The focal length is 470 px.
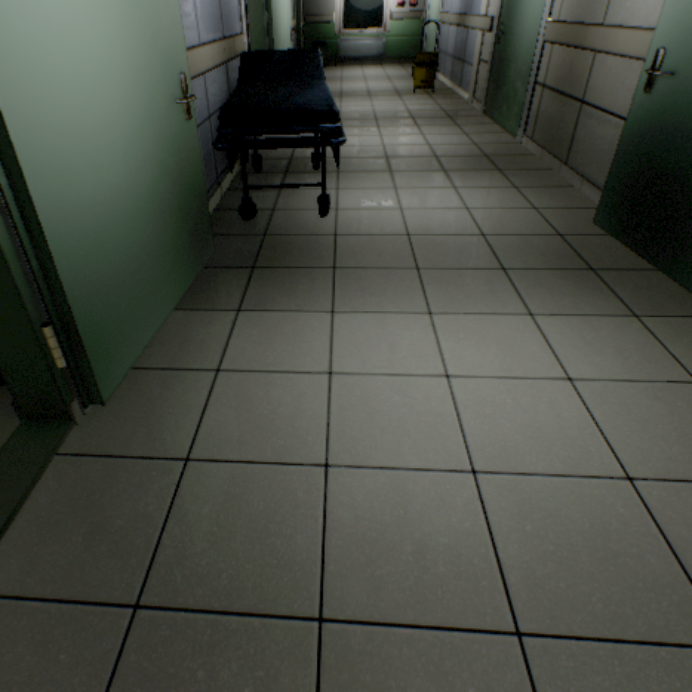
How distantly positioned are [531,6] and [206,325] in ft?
16.7

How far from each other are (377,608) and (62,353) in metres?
1.33

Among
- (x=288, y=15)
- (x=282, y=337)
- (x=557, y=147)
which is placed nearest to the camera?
(x=282, y=337)

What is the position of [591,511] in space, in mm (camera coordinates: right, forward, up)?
(752, 1601, -508)

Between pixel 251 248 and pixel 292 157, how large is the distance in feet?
7.40

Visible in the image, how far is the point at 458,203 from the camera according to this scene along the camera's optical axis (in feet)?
12.5

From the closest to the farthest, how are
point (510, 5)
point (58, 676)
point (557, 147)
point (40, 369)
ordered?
point (58, 676) < point (40, 369) < point (557, 147) < point (510, 5)

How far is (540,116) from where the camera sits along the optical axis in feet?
15.9

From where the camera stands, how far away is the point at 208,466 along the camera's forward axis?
1663mm

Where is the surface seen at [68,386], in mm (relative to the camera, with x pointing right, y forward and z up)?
(-1071, 1732, -151)

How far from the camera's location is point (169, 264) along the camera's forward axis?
7.60 ft

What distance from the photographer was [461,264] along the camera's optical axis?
9.68 ft

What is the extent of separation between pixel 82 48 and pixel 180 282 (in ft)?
3.91

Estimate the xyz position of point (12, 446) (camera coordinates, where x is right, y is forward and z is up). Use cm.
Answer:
(-123, 165, -37)

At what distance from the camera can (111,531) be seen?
1446mm

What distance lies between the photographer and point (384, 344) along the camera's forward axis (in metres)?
2.27

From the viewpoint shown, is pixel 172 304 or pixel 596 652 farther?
pixel 172 304

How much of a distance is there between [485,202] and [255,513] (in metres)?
3.16

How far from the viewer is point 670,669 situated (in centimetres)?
127

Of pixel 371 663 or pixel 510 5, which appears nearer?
pixel 371 663

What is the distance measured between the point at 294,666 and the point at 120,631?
461 millimetres

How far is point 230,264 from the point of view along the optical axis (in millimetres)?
2906

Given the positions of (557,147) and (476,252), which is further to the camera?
(557,147)
